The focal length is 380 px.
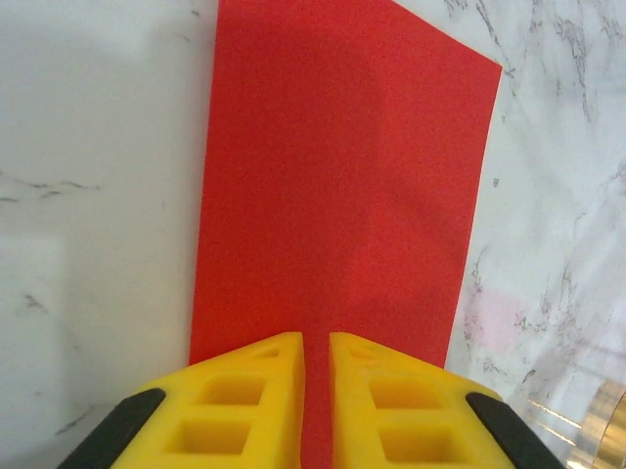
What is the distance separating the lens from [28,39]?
0.051 meters

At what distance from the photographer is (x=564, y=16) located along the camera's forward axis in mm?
144

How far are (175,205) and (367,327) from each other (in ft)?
0.212

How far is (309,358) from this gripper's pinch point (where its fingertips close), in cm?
0.2

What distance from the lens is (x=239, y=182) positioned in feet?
0.244

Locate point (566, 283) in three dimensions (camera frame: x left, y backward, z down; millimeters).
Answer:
(-144, -214, 29)

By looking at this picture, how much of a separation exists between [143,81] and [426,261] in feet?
0.304

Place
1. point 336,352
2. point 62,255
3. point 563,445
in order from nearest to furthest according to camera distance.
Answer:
1. point 62,255
2. point 336,352
3. point 563,445

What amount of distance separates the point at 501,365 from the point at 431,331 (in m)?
0.073

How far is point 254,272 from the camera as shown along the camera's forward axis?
0.265 feet

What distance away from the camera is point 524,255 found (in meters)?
0.168

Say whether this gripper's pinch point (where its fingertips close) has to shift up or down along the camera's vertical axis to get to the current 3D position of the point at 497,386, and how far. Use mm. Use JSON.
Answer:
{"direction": "down", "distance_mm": 43}

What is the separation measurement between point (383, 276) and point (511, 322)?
0.102 m

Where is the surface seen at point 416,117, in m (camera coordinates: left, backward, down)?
(-0.028, -0.103, -0.031)

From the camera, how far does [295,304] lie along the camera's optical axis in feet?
0.295

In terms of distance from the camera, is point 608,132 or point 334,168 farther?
point 608,132

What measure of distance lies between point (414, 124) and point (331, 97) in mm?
30

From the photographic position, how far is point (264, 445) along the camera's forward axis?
5.2cm

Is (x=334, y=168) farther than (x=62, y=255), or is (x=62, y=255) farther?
(x=334, y=168)

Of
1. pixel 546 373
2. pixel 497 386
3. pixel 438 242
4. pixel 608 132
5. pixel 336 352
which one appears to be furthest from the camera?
pixel 546 373

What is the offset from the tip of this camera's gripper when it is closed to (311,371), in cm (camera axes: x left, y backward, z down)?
(0.1, -0.2, 0.6)

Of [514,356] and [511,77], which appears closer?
[511,77]

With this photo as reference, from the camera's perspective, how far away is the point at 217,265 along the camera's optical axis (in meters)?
0.075

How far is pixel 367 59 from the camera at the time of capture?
88 mm

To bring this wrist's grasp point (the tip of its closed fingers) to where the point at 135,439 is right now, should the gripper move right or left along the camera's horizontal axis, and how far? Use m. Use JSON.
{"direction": "left", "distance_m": 0.025}

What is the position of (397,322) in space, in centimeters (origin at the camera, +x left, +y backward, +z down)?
(-2.6, -11.6, 2.7)
